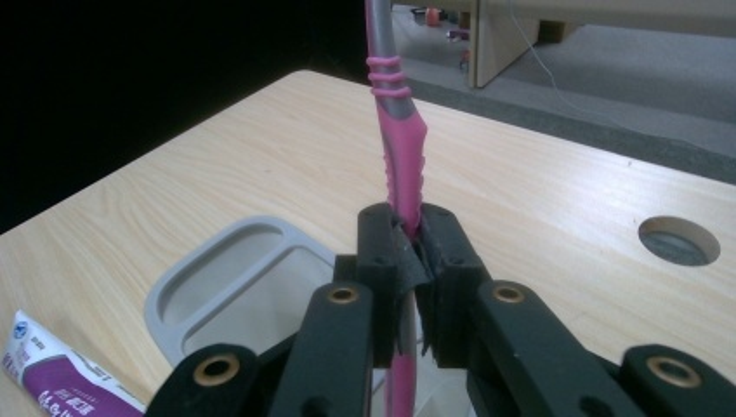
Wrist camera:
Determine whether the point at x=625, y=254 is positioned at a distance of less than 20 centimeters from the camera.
No

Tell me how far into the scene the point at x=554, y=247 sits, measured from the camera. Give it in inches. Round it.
11 inches

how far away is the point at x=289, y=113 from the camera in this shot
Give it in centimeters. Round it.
50 centimeters

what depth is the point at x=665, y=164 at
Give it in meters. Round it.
1.17 meters

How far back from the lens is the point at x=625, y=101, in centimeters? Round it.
143 centimeters

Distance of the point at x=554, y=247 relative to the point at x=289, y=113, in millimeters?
364 millimeters

